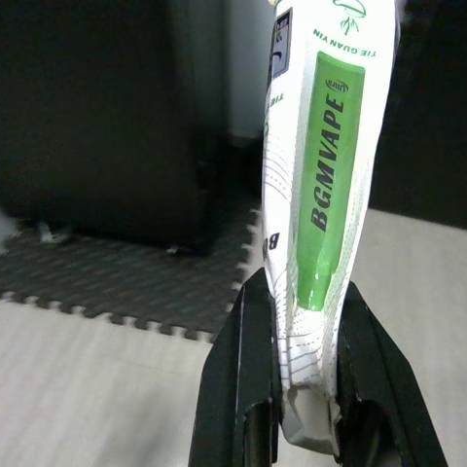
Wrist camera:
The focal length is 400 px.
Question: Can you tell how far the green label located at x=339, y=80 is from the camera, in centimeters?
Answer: Maybe 9 centimeters.

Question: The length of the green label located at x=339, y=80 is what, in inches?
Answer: Probably 2 inches.

